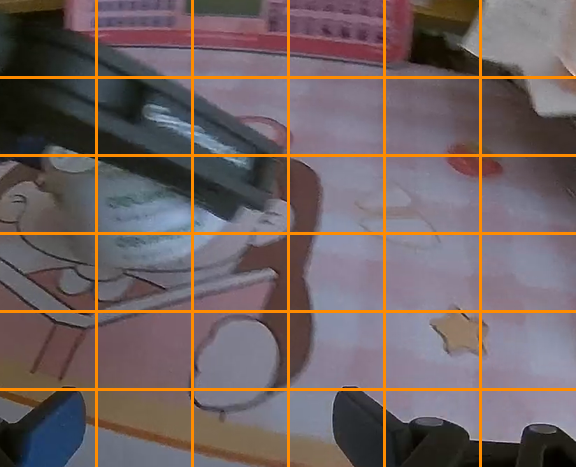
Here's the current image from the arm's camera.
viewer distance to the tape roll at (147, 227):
204 millimetres
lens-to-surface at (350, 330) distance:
214 millimetres
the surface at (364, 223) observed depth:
264 millimetres
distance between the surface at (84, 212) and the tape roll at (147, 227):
27 millimetres
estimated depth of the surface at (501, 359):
204 millimetres
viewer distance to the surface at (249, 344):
207 millimetres
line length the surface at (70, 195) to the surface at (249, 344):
96 millimetres
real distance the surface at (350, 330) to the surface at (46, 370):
127 millimetres
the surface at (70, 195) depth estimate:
200 millimetres
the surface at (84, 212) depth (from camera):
202 millimetres
